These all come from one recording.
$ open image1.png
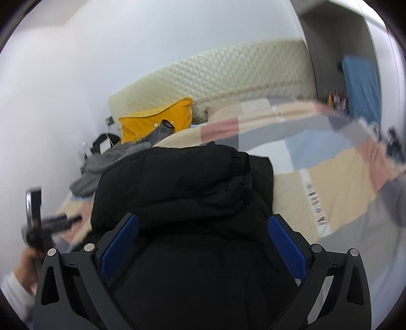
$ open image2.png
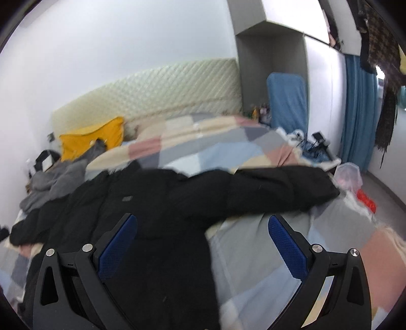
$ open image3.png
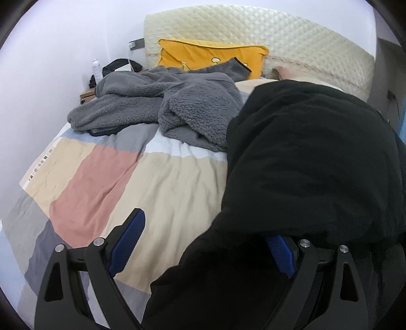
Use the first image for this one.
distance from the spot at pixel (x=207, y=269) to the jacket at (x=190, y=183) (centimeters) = 15
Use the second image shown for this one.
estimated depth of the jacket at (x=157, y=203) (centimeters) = 40
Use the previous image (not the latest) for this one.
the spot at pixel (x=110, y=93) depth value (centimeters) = 98
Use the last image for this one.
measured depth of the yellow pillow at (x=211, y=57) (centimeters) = 70
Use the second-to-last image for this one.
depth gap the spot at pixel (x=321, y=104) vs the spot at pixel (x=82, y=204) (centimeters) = 52
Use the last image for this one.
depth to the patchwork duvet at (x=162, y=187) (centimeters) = 25
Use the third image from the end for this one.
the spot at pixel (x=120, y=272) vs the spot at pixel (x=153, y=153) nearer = spot at pixel (x=120, y=272)
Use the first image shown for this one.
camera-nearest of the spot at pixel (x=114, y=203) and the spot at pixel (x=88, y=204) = spot at pixel (x=114, y=203)
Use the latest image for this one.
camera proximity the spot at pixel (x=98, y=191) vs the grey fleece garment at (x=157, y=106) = spot at pixel (x=98, y=191)
